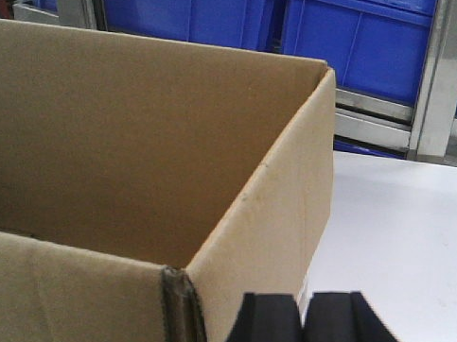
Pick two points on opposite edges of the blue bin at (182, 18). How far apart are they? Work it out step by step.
Actual span ≈ 33.2 cm
Endpoints: (107, 18), (281, 18)
Span in the image = 281 − 107 = 174 px
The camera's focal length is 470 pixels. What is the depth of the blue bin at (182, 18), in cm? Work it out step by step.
Distance = focal length × actual span / span in the image = 470 × 33.2 / 174 = 89.7 cm
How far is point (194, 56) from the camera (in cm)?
39.6
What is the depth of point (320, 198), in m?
0.389
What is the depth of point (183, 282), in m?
0.164
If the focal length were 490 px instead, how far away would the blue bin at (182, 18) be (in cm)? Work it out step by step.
Distance = focal length × actual span / span in the image = 490 × 33.2 / 174 = 93.5 cm
